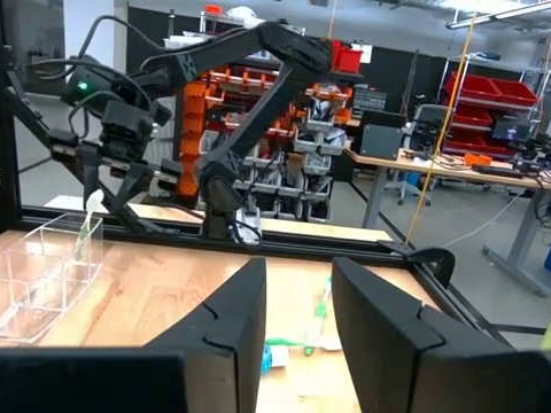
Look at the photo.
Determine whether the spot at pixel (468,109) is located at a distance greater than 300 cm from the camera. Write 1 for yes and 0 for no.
1

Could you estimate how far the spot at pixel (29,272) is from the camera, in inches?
About 20.2 in

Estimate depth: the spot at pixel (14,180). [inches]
About 23.7 in

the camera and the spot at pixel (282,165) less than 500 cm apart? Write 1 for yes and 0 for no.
1

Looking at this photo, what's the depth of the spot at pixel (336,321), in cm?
About 9.9 cm

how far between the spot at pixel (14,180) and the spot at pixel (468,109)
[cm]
About 515.9 cm

